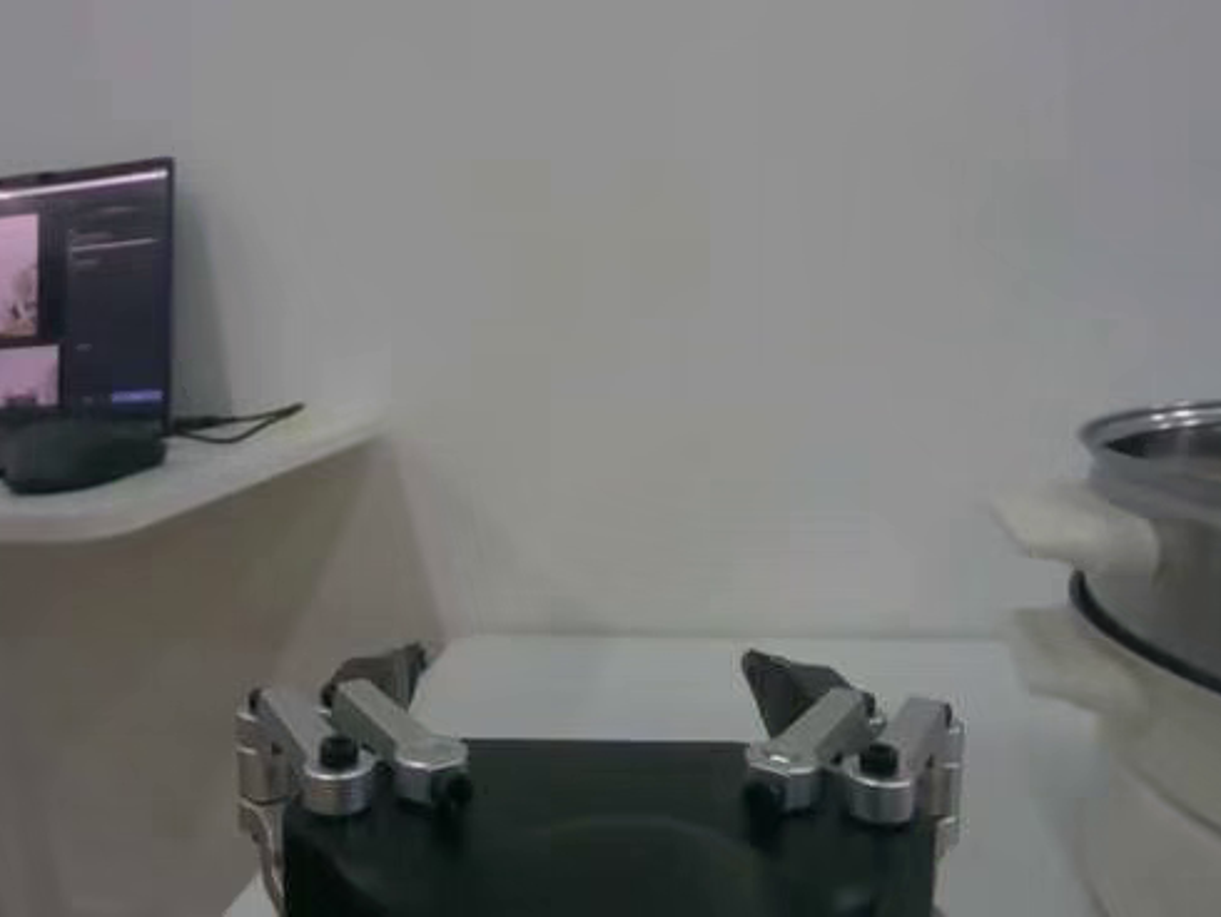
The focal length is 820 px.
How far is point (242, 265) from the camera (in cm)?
76.1
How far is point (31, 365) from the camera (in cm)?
76.3
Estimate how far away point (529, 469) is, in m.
0.733
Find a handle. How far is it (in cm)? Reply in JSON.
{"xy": [1062, 524], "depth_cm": 32.3}
